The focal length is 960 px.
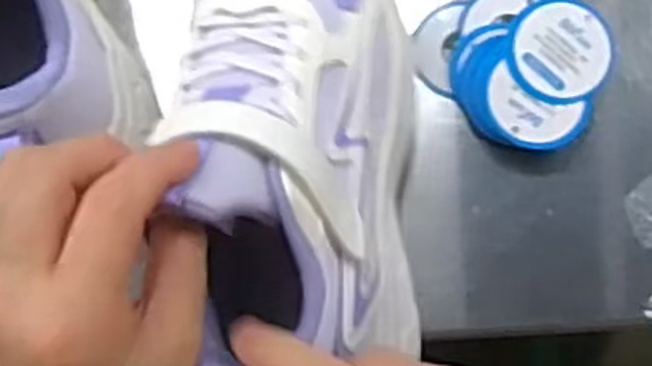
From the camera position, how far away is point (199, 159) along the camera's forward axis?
0.325m

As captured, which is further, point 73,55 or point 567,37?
point 567,37

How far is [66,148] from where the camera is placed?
30.6 cm

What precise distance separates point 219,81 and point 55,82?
0.064 metres

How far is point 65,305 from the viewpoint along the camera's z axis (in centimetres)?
28.2

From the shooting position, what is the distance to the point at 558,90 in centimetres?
43.4

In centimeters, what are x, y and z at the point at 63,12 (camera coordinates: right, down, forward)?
(-10.3, -6.7, 38.6)

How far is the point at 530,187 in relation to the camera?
1.495 ft

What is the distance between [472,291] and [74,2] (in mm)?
221

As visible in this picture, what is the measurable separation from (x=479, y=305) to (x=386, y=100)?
116 millimetres

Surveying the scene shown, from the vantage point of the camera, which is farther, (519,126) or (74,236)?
(519,126)

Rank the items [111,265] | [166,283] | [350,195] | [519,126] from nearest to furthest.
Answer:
[111,265] < [166,283] < [350,195] < [519,126]

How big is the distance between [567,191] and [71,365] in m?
0.255

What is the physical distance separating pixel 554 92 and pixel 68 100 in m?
0.211

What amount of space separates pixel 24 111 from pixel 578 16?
0.244 m

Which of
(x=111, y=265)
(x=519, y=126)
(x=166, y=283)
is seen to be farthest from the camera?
(x=519, y=126)

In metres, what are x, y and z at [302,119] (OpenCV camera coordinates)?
(-0.009, -0.024, 0.364)

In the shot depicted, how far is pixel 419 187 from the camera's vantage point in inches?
18.38

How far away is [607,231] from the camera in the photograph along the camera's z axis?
17.29 inches

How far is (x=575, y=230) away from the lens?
44.6 cm

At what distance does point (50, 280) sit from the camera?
0.289 metres

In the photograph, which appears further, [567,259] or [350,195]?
[567,259]

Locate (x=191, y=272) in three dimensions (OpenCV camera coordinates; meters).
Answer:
(-0.045, 0.030, 0.325)
